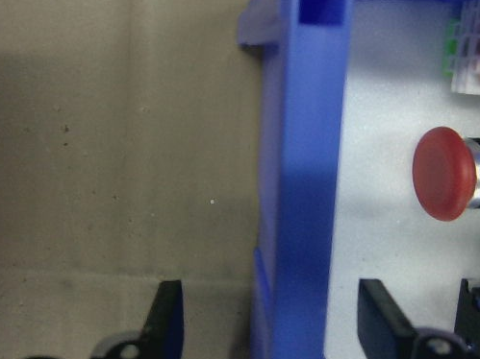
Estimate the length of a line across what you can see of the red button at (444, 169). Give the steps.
Physical span ≈ 4.0 cm
Edge pixels: (444, 127), (444, 220)
Apparent span = 220 - 127 = 93 px
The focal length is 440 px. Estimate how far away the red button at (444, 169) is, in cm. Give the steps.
Depth = focal length · physical span / apparent span = 440 · 4.0 / 93 = 18.9 cm
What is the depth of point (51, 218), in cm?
21.8
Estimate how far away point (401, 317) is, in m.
0.124
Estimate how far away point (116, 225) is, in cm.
22.1
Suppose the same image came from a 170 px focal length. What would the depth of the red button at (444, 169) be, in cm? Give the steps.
Depth = focal length · physical span / apparent span = 170 · 4.0 / 93 = 7.3 cm
